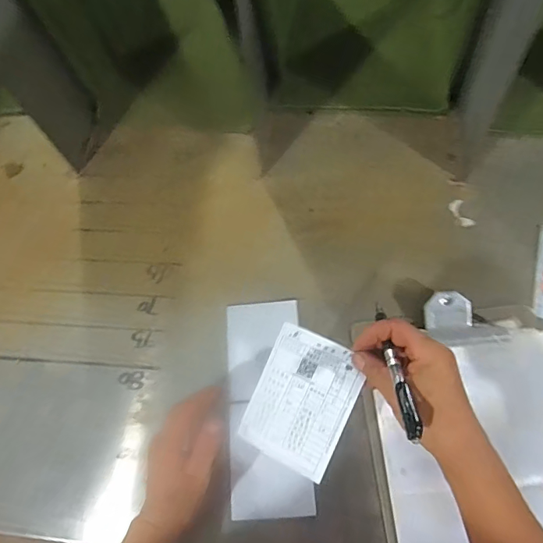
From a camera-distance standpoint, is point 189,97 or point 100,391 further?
point 189,97

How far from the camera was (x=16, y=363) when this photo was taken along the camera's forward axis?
1.887 feet

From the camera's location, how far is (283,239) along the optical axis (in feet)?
2.05

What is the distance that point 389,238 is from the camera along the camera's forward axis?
61.8 cm

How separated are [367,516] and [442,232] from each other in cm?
37.5

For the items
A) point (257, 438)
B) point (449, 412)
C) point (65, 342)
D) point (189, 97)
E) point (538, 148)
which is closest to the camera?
point (449, 412)

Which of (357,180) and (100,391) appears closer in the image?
(100,391)

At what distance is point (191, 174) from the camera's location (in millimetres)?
693

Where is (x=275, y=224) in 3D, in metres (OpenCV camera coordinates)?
(0.006, -0.069, 0.639)

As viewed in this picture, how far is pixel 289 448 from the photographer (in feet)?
1.38

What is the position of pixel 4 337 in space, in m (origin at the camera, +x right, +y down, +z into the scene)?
(-0.364, 0.090, 0.598)

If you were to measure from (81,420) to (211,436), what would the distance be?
0.705 ft

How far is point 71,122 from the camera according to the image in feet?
2.28

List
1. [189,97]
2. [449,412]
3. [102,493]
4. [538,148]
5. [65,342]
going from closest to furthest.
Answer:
[449,412] < [102,493] < [65,342] < [538,148] < [189,97]

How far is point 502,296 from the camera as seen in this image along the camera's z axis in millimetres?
560

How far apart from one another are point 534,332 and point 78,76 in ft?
2.43

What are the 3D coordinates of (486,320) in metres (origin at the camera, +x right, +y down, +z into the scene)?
(0.266, 0.060, 0.543)

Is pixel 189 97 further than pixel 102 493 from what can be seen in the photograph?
Yes

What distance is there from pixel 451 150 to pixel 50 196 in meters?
0.61

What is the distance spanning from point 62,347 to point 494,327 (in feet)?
1.82

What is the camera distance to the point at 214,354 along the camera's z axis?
22.28 inches

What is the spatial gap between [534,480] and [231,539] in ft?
1.10

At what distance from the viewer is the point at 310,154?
2.238 feet
